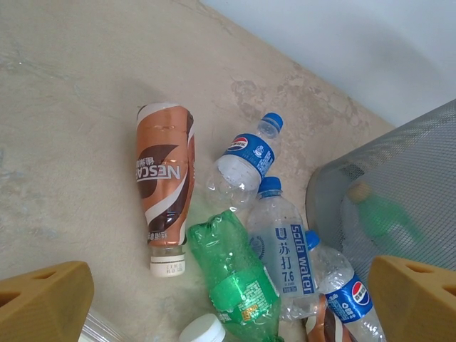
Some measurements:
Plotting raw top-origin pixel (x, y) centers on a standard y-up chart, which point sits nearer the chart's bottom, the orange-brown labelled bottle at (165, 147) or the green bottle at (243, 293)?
the orange-brown labelled bottle
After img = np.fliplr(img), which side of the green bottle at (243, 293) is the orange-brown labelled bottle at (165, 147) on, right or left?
right
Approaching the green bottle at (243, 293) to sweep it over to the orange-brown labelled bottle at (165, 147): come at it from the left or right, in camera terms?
right
